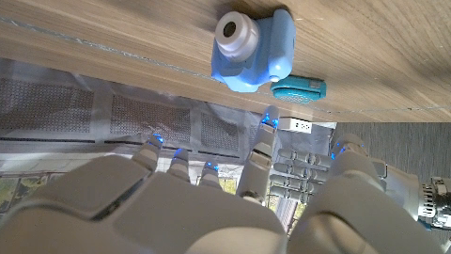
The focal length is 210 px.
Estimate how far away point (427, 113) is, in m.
0.495
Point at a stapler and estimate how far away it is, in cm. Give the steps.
Location: (298, 89)
Opposite edges: (272, 85), (325, 93)
Size in pixels = √((325 - 272)² + (93 - 85)²) = 54 px
True size ≈ 8.7 cm
Distance = focal length × true size / size in pixels = 210 × 8.7 / 54 = 33.8 cm
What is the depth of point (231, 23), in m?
0.175
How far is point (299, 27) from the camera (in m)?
0.201
